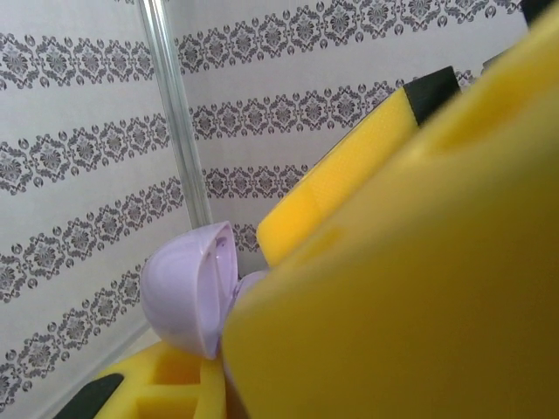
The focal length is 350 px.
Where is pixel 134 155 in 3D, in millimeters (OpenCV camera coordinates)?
(-265, -107, 650)

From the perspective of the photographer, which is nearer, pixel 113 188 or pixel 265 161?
pixel 113 188

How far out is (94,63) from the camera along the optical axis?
571mm

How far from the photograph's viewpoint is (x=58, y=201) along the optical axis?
0.522m

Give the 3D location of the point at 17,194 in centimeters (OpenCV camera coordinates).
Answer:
(-35.5, -2.5, 47.0)

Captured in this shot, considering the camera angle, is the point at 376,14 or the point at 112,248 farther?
the point at 112,248

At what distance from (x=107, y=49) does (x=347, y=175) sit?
0.646 metres

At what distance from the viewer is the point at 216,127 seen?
2.350 ft

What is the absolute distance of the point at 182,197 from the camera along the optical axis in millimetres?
775

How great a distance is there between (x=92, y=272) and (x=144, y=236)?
127mm

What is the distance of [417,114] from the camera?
9.6cm

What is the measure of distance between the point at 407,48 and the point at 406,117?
20.21 inches

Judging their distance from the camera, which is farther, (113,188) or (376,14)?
(113,188)

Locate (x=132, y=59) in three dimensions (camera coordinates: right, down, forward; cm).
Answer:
(-26.5, -28.6, 63.9)

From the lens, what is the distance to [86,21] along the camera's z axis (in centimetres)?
55.5

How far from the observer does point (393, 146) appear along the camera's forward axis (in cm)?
9.5

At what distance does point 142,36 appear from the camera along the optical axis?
65.9cm

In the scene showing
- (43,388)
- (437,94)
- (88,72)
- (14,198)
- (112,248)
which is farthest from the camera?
(112,248)

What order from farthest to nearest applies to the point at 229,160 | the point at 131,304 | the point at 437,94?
the point at 229,160 > the point at 131,304 > the point at 437,94

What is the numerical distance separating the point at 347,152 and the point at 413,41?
1.717 ft

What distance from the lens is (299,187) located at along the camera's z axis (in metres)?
0.098

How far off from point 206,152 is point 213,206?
0.127 metres
